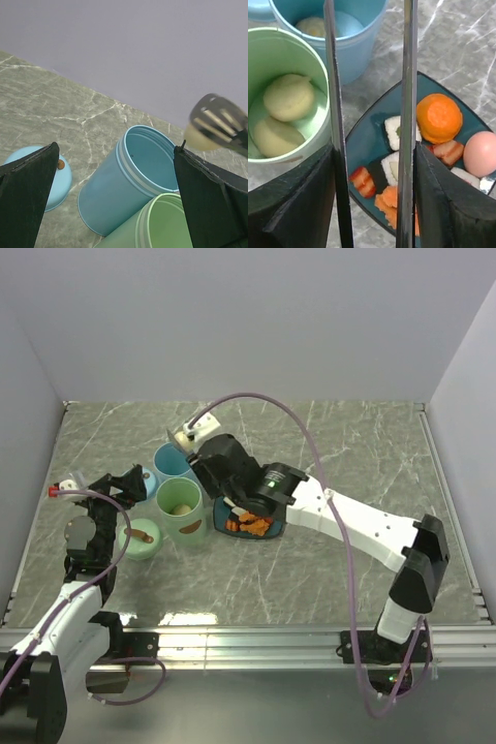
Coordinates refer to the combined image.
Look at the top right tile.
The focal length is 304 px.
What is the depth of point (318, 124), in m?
0.35
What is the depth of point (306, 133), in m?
0.35
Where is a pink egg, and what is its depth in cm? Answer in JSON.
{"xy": [484, 152], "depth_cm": 36.6}
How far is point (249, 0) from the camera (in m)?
0.37
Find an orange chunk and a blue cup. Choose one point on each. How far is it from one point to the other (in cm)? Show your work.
Orange chunk: at (439, 118), depth ≈ 37.0 cm
Blue cup: at (356, 45), depth ≈ 28.0 cm
Offset across the image ≈ 11.5 cm
Depth offset = 37.0 − 28.0 = 9.0 cm
Total distance = √(offset across the image² + depth offset²) = √(11.5² + 9.0²) = 14.6 cm
